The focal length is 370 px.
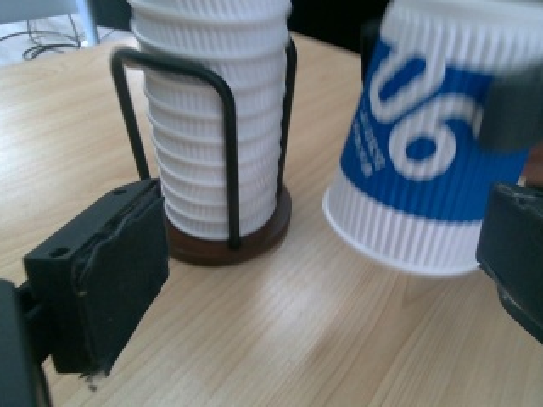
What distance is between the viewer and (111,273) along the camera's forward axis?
0.076 metres

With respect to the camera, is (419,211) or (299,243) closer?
(419,211)

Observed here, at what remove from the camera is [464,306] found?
0.231 meters

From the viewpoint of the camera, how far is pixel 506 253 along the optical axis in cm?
8.2

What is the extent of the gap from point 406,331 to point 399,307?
1.6 centimetres

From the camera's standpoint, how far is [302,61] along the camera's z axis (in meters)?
0.518

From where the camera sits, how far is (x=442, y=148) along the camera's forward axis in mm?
116

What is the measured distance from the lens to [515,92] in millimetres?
96

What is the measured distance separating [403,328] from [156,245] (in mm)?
178

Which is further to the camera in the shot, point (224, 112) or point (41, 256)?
point (224, 112)

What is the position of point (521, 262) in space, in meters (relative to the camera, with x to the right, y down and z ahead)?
(0.056, 0.013, 0.077)

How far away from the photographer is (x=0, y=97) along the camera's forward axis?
1.280ft

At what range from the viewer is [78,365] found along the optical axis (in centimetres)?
7.3

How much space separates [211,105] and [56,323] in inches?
5.21

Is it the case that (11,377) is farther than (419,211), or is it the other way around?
(419,211)

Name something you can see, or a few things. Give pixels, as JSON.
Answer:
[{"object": "black wire holder", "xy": [231, 243]}]

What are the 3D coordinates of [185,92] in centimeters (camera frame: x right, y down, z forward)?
(-4.1, -5.3, 18.0)

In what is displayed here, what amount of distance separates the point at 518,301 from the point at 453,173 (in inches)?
2.00
